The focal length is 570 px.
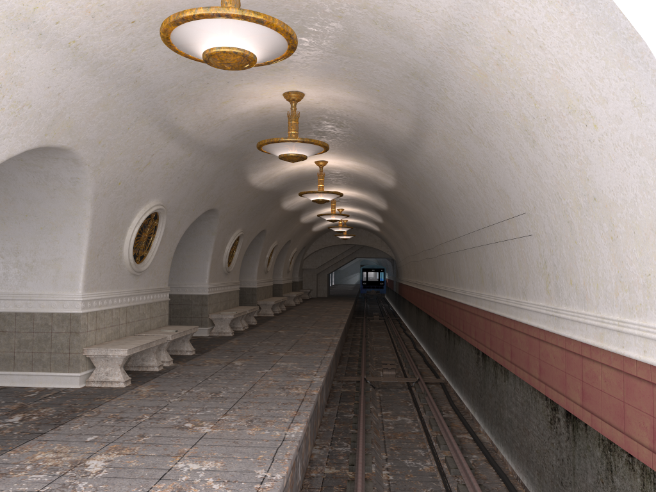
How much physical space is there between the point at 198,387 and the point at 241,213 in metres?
7.18

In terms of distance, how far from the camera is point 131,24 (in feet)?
16.7

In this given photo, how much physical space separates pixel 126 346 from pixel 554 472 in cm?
547

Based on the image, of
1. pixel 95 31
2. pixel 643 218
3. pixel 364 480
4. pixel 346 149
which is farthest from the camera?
pixel 346 149

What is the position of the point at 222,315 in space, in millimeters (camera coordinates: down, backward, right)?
(1649, -13476, -2500)

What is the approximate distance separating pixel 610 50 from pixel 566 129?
3.46 feet

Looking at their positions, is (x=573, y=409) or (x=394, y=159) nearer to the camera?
(x=573, y=409)

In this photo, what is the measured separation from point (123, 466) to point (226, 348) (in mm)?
6869

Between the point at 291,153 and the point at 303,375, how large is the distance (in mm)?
3280

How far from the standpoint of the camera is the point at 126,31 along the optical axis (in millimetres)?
5183

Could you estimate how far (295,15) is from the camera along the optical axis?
543 cm

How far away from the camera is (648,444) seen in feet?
12.2

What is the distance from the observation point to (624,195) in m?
3.75

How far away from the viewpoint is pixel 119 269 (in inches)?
337

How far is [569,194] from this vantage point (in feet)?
15.3

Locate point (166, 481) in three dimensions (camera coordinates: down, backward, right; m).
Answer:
(1.73, -4.17, -1.19)

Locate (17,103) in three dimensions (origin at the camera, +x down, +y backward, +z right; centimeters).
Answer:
(-126, -503, -275)

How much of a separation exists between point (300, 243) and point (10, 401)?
2093 cm

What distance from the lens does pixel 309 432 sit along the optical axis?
609 centimetres

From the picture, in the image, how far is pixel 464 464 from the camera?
275 inches

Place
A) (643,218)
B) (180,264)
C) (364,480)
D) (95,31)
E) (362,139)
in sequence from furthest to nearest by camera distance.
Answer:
(180,264) → (362,139) → (364,480) → (95,31) → (643,218)

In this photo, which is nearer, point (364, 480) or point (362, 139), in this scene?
point (364, 480)

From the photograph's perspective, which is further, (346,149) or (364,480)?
(346,149)
